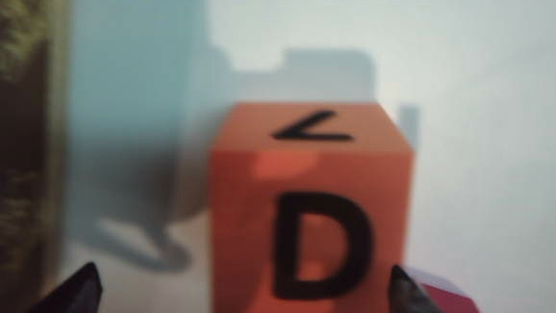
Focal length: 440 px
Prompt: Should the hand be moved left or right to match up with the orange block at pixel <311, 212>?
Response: right

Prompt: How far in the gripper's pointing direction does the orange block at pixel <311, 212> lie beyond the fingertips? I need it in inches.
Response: 0.7

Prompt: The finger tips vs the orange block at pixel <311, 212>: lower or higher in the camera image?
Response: lower

